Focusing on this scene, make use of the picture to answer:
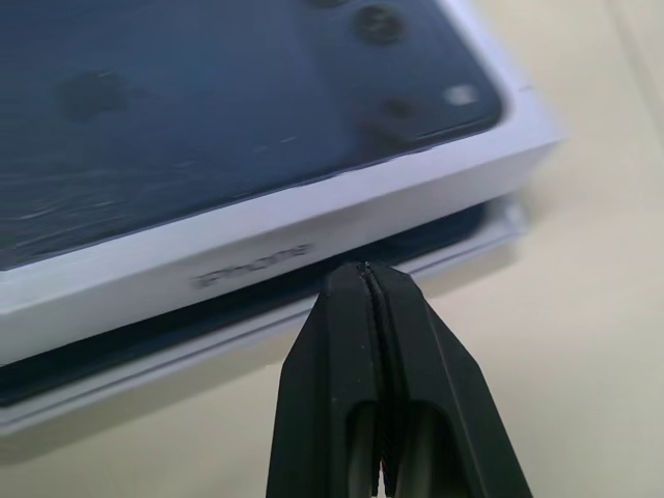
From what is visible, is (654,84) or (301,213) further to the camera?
(654,84)

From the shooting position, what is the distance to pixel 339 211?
0.345 ft

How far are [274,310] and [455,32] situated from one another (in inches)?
4.13

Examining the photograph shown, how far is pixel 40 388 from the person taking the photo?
0.11 metres

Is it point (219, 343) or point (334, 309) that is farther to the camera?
point (219, 343)

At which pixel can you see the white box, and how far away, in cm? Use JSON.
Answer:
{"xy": [497, 230], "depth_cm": 15.2}

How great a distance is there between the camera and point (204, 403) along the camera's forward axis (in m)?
0.12

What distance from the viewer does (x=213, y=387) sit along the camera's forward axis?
0.12 metres

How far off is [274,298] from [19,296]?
2.48 inches

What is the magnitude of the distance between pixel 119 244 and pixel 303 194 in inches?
1.75

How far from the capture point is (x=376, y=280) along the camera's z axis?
0.08 meters

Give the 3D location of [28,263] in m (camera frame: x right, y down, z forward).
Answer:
(-0.066, 0.003, 0.090)

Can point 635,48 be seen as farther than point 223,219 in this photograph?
Yes

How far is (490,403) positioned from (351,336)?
0.076ft

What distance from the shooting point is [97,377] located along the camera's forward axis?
0.382 feet

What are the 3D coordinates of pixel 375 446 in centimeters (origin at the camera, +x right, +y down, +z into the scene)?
(0.7, 3.0, 6.2)

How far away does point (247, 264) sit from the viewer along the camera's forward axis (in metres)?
0.11

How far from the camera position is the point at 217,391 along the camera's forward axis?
4.69 inches
